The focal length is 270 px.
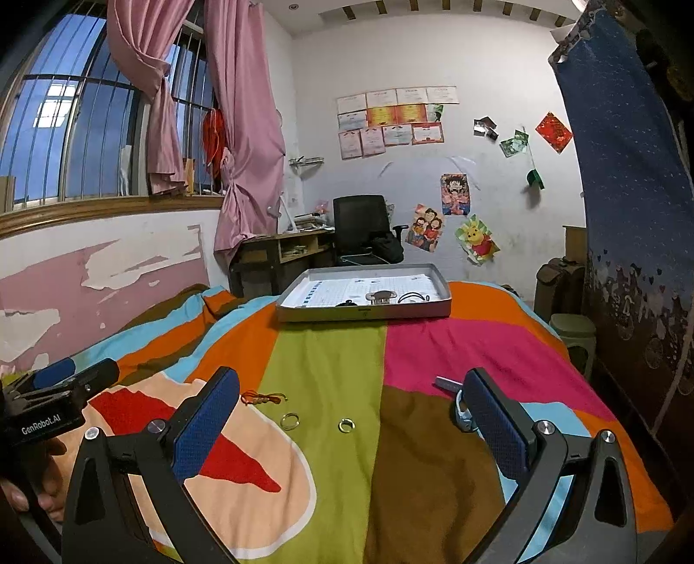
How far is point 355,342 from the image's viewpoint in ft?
1.523

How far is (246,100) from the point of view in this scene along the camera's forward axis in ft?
4.482

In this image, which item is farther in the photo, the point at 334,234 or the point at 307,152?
the point at 307,152

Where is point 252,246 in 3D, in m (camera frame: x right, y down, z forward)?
(-0.526, -0.249, 1.374)

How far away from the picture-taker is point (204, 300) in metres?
1.074

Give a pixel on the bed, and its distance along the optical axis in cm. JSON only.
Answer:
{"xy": [329, 373], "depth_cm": 42.0}

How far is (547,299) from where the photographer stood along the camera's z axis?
3.696ft

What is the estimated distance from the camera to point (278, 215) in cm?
191.9

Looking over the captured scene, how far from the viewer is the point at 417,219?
2185mm

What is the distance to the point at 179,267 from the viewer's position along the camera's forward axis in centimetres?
111.7

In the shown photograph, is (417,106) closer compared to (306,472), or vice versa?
(306,472)

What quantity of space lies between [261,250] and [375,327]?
3.482 ft

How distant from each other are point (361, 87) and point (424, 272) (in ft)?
7.535

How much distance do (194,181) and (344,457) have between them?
1520 millimetres

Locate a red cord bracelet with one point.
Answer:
[263,398]

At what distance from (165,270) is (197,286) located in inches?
7.59

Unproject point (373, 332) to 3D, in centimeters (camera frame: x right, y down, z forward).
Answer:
(4.4, 7.3, 47.5)

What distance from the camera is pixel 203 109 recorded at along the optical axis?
3.878 ft

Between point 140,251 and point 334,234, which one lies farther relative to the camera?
point 334,234
